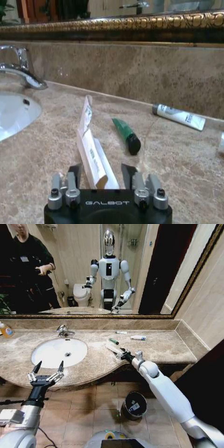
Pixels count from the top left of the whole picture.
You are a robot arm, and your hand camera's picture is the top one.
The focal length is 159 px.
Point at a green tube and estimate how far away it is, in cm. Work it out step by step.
Pixel: (124, 134)
Edge pixels: (119, 119), (138, 152)
Size in the image = √((138 − 119)² + (152 − 119)²) = 38 px
Actual size ≈ 7.6 cm
Depth = focal length × actual size ÷ size in the image = 159 × 7.6 ÷ 38 = 31.8 cm
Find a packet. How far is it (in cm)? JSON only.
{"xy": [91, 150], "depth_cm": 22.7}
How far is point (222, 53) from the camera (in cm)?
33.9
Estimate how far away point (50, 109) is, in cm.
45.0
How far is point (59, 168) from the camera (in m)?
0.263
